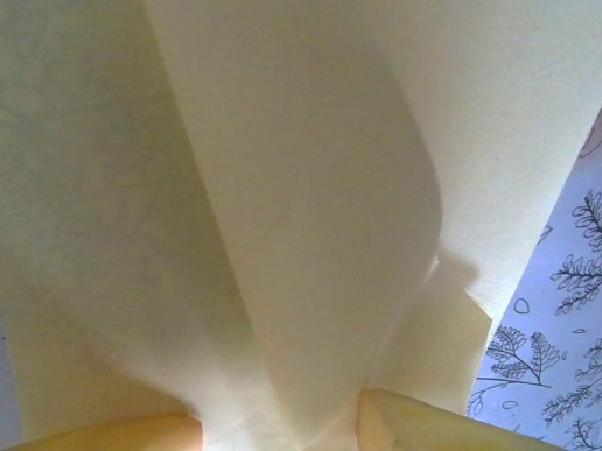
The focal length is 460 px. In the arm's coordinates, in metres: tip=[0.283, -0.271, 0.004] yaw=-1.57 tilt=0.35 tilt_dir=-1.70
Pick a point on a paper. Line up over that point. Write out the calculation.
Paper: at (331, 167)
Where the gripper would land: (264, 412)
Offset right in the picture ≈ 0.011 m
Offset up in the picture ≈ 0.051 m
Picture right, in the arm's axes = (cos(yaw), sin(yaw)) = (cos(-1.57), sin(-1.57)) = (0.001, -1.000)
Picture up, in the arm's axes = (-sin(yaw), cos(yaw)) = (1.000, 0.001)
Move = offset right × picture right + offset up × picture up = 0.011 × (0.001, -1.000) + 0.051 × (1.000, 0.001) = (0.051, -0.011) m
Goal = tip + move = (0.283, -0.271) + (0.051, -0.011) = (0.334, -0.282) m
Distance to move = √(0.051² + (-0.011)²) = 0.052 m
Lined up before the move (within 0.02 m)? 0.052 ≥ 0.02, so no
